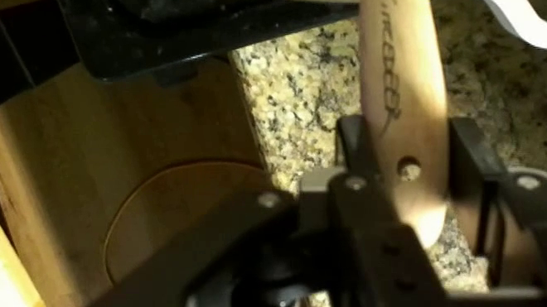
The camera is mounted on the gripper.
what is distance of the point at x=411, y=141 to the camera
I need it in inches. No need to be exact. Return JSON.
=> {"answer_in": 6}
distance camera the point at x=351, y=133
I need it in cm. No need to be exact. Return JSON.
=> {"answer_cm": 16}
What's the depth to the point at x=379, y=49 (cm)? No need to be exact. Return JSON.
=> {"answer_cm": 16}
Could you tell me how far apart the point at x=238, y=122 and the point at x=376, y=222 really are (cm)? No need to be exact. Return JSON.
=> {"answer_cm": 116}
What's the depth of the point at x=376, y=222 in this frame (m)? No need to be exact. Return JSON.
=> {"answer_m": 0.11}
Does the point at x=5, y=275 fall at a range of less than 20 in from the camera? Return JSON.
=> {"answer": true}
